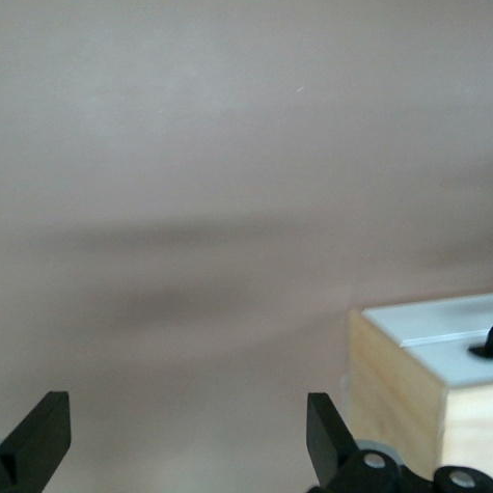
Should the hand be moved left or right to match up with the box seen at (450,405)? right
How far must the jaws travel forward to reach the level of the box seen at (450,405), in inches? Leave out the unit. 8.0
